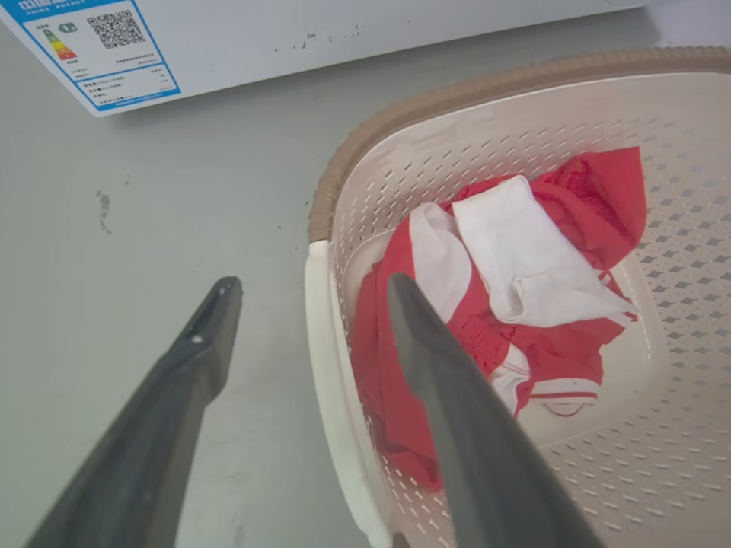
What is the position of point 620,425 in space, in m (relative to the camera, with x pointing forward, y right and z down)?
(0.318, 0.204, 0.121)

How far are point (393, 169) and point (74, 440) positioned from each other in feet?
0.912

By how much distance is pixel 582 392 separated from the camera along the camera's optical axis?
1.003 feet

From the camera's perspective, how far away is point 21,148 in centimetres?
25.4

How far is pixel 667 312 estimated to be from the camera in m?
0.330

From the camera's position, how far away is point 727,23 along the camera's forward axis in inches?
14.69

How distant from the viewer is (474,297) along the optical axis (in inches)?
10.71

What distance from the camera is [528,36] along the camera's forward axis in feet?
1.078

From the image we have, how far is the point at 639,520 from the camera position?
0.224 meters

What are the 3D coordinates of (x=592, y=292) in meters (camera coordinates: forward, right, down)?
(0.288, 0.165, 0.013)

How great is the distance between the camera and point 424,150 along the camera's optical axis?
21.2cm

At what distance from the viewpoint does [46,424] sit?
23.4 cm

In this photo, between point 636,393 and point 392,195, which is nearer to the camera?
point 392,195

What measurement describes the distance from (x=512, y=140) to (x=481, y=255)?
7.8cm

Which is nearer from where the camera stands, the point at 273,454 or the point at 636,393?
the point at 273,454

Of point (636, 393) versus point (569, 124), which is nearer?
point (569, 124)

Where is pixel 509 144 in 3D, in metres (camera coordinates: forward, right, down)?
(0.237, 0.088, -0.080)

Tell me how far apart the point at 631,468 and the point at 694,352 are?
11.4cm

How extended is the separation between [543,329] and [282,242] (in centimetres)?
20.1

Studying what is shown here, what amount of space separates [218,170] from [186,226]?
5.0 cm

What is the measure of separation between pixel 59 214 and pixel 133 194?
0.195 ft
